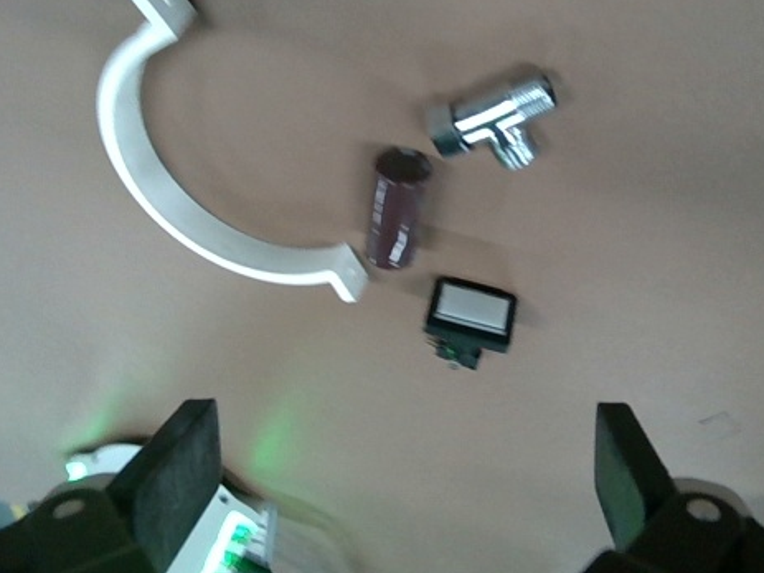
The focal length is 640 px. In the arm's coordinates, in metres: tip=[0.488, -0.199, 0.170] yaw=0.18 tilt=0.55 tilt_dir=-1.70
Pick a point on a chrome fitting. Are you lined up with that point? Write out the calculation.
Chrome fitting: at (495, 116)
Going straight down, the gripper lands at: (485, 135)
Error right in the image ≈ 0.004 m
Error up in the image ≈ 0.009 m
Image right, in the arm's axes = (cos(yaw), sin(yaw)) = (cos(0.18), sin(0.18)) = (0.984, 0.179)
Image up, in the arm's axes = (-sin(yaw), cos(yaw)) = (-0.179, 0.984)
Move = error right * image right + error up * image up = 0.004 * (0.984, 0.179) + 0.009 * (-0.179, 0.984) = (0.002, 0.010) m
Target = tip + move = (0.488, -0.199) + (0.002, 0.010) = (0.490, -0.189) m
Distance to move = sqrt(0.002^2 + 0.010^2) = 0.010 m
Lined up (within 0.02 m)? 0.010 < 0.02, so yes
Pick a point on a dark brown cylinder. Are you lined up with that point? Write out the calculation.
Dark brown cylinder: at (396, 210)
Going straight down, the gripper lands at: (485, 135)
Error right in the image ≈ -0.044 m
Error up in the image ≈ -0.044 m
Image right, in the arm's axes = (cos(yaw), sin(yaw)) = (cos(0.18), sin(0.18)) = (0.984, 0.179)
Image up, in the arm's axes = (-sin(yaw), cos(yaw)) = (-0.179, 0.984)
Move = error right * image right + error up * image up = -0.044 * (0.984, 0.179) + (-0.044) * (-0.179, 0.984) = (-0.035, -0.051) m
Target = tip + move = (0.488, -0.199) + (-0.035, -0.051) = (0.453, -0.250) m
Distance to move = sqrt((-0.035)^2 + (-0.051)^2) = 0.062 m
Lined up (within 0.02 m)? 0.062 >= 0.02, so no
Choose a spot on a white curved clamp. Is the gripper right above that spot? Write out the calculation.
White curved clamp: at (159, 189)
Going straight down, the gripper lands at: (485, 135)
Error right in the image ≈ -0.187 m
Error up in the image ≈ -0.056 m
Image right, in the arm's axes = (cos(yaw), sin(yaw)) = (cos(0.18), sin(0.18)) = (0.984, 0.179)
Image up, in the arm's axes = (-sin(yaw), cos(yaw)) = (-0.179, 0.984)
Move = error right * image right + error up * image up = -0.187 * (0.984, 0.179) + (-0.056) * (-0.179, 0.984) = (-0.174, -0.089) m
Target = tip + move = (0.488, -0.199) + (-0.174, -0.089) = (0.314, -0.288) m
Distance to move = sqrt((-0.174)^2 + (-0.089)^2) = 0.195 m
Lined up (within 0.02 m)? 0.195 >= 0.02, so no
